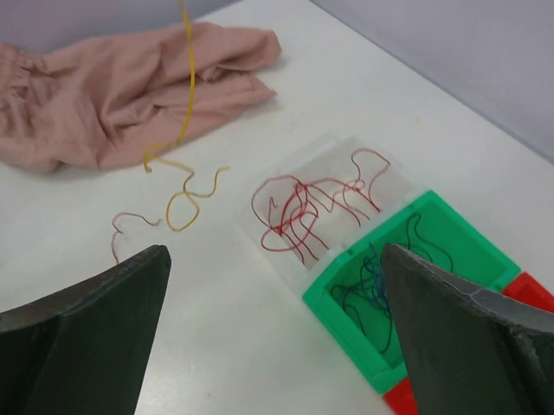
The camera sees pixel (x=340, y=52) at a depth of 66.2 cm.
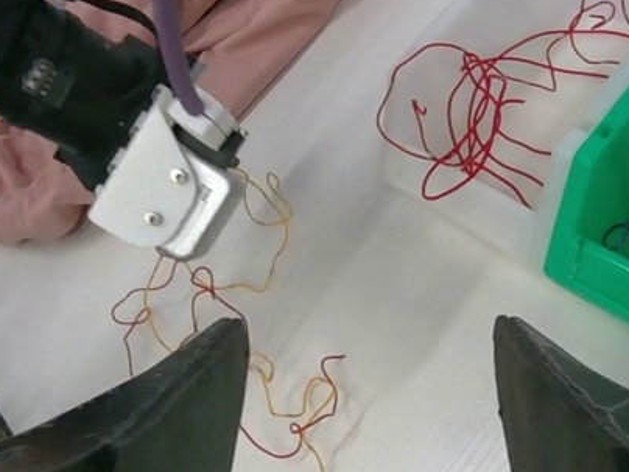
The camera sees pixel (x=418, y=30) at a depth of 48.5 cm.
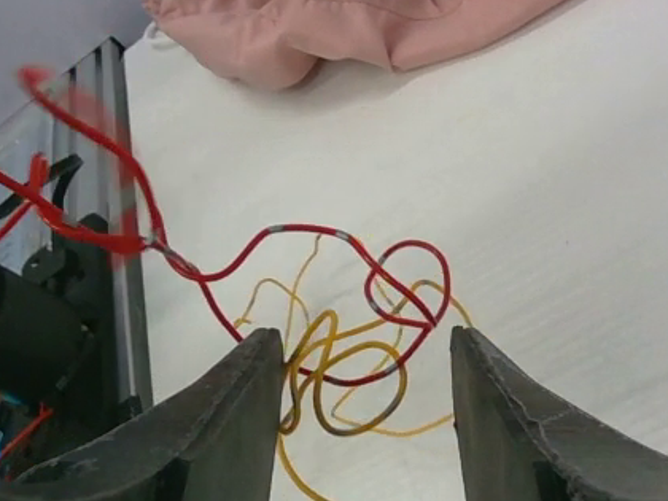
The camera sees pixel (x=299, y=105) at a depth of 40.4 cm.
